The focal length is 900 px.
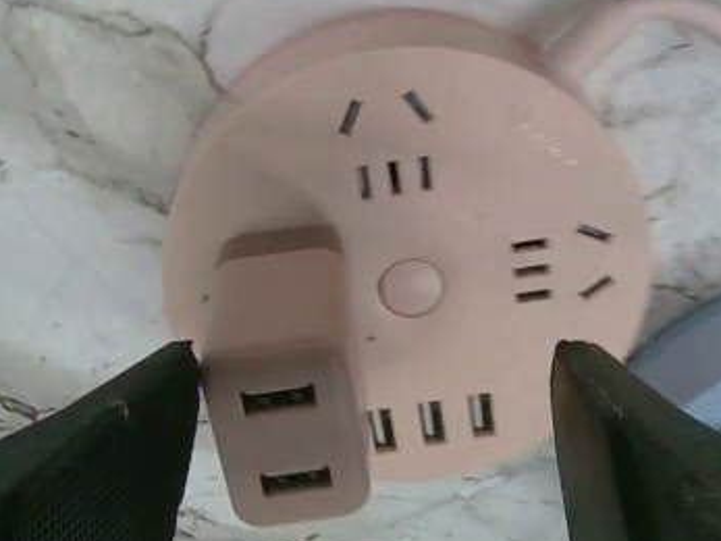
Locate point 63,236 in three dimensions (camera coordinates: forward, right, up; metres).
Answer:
(0.222, -0.071, 0.008)

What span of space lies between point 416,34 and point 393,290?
0.180ft

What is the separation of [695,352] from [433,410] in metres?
0.07

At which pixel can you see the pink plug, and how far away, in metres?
(281,385), 0.153 metres

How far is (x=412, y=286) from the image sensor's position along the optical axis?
19.8cm

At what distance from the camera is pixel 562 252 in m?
0.19

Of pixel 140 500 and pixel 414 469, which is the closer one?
pixel 140 500

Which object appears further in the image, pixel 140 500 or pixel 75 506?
pixel 140 500

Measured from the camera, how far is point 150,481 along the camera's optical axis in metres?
0.12

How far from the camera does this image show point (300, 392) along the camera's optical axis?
158mm

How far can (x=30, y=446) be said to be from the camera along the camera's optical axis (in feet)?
0.33

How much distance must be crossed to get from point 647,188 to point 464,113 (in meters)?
0.07

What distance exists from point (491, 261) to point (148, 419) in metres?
0.10

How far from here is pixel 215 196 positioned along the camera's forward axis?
7.34 inches

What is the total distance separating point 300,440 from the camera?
158 mm

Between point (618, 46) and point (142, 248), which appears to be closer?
point (618, 46)

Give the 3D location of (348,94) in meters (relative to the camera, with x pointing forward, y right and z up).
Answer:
(0.177, -0.002, 0.035)

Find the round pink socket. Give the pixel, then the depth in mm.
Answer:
[447, 217], 190 mm

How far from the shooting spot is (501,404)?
21.2cm
